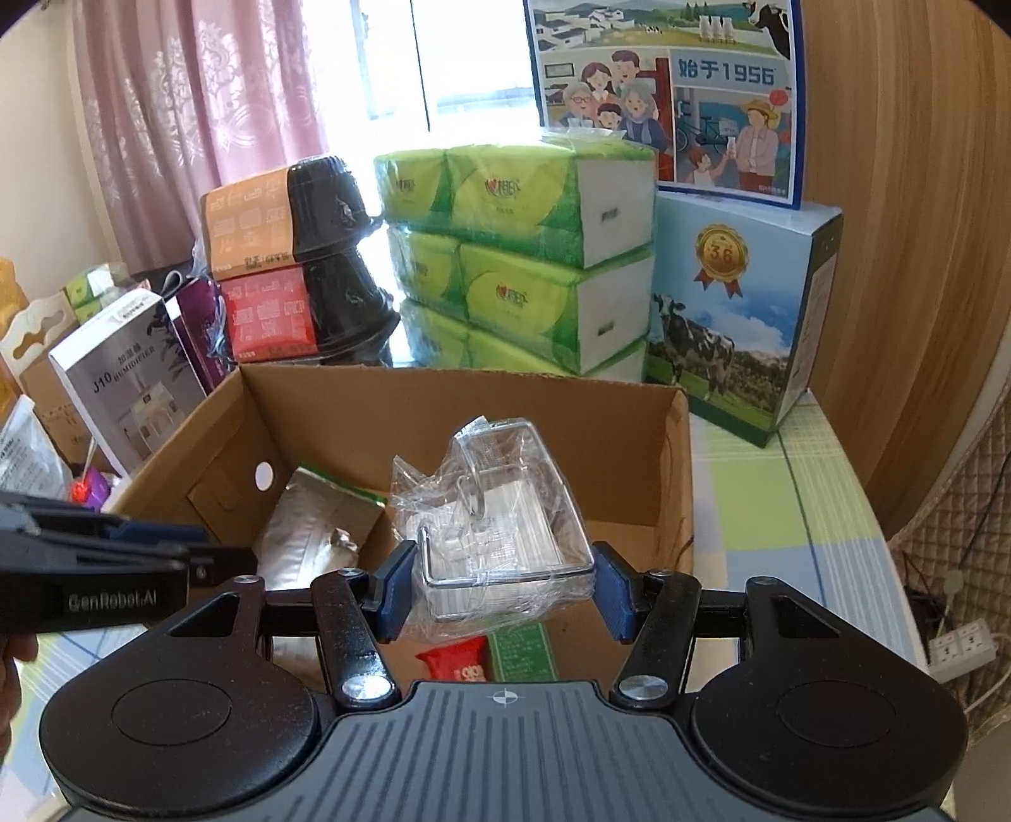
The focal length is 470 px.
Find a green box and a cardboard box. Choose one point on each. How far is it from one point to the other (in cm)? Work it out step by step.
Green box: at (574, 318), depth ≈ 30.9 cm
Cardboard box: at (742, 284), depth ≈ 31.5 cm
Difference in the image plane ≈ 14.0 cm
Depth difference = 31.5 − 30.9 = 0.6 cm
Straight-line distance = √(difference in the image plane² + depth difference²) = √(14.0² + 0.6²) = 14.0 cm
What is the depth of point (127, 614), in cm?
10.0
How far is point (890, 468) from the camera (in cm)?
60.6
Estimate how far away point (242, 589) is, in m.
0.08
